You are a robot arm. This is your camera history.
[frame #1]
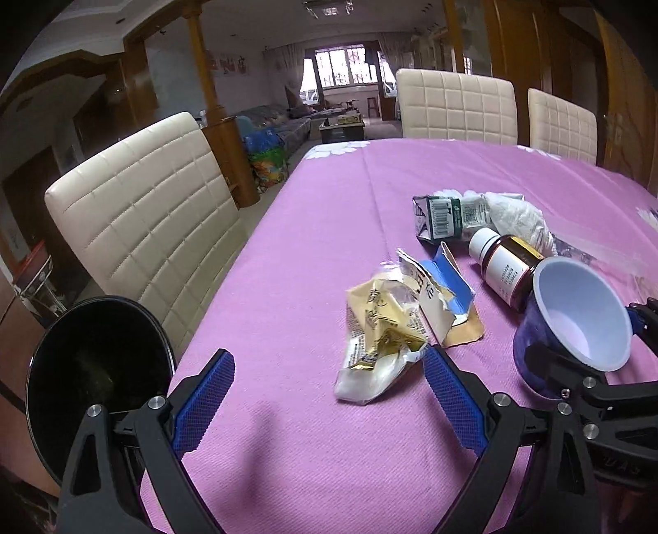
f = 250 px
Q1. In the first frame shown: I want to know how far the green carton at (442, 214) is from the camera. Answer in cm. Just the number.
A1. 19

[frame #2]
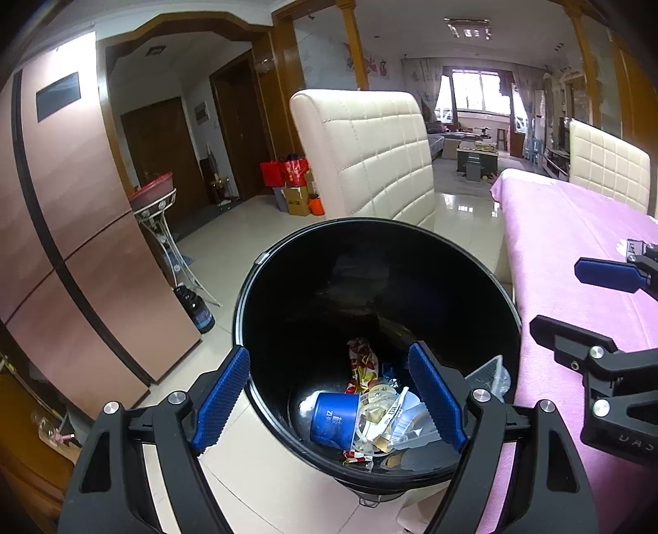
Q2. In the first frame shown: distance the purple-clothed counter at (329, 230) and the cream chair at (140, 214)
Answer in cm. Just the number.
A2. 31

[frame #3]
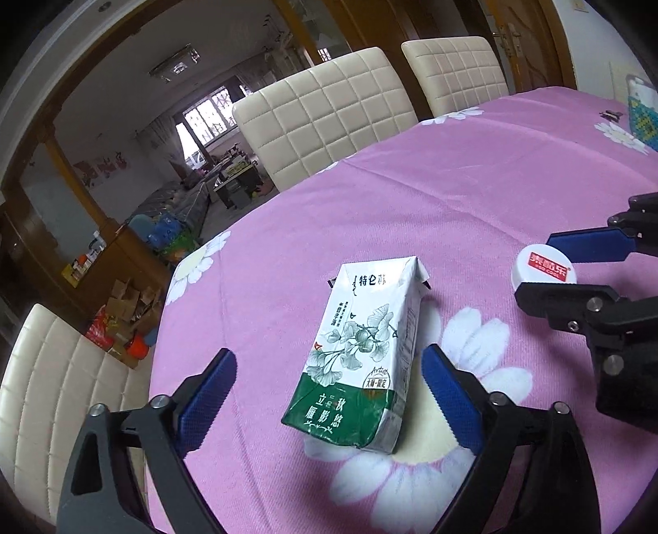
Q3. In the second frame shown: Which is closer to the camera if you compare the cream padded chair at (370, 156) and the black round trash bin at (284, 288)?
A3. black round trash bin

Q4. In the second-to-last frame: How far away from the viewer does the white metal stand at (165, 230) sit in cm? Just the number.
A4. 123

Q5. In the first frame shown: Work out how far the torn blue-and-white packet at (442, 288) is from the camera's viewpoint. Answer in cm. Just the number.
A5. 15

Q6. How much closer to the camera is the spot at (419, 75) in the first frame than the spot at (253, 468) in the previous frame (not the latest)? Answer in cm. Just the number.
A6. 21

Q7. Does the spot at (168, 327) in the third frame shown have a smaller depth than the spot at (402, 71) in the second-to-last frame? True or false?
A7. True.

